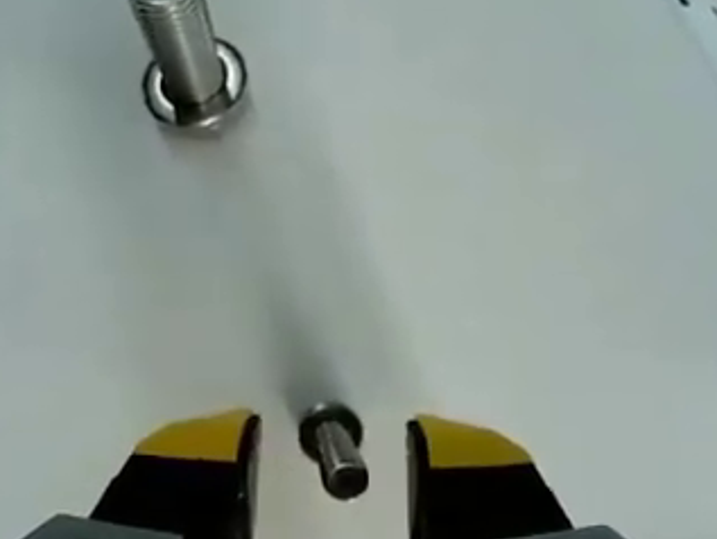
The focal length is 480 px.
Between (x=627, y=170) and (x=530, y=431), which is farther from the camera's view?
(x=627, y=170)

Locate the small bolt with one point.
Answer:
(335,456)

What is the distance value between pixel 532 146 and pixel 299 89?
0.09 metres

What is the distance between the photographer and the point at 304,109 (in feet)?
0.53

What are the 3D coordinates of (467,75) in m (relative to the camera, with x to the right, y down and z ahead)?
(0.043, -0.073, 0.172)

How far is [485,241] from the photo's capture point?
0.16 metres

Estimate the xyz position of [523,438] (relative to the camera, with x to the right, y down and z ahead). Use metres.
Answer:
(0.057, 0.059, 0.153)

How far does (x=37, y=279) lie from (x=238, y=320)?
0.244 feet

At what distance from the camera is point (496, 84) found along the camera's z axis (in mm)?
173

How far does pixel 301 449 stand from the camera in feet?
0.47

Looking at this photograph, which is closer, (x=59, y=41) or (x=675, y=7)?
(x=59, y=41)

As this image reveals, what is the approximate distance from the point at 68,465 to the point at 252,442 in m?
0.09

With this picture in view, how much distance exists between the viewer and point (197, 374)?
14.4cm

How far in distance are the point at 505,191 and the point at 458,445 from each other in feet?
0.34

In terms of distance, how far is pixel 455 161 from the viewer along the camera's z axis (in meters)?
0.17

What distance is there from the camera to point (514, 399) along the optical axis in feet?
0.51

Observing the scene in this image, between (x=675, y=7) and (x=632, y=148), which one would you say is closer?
(x=632, y=148)

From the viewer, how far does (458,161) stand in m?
0.17
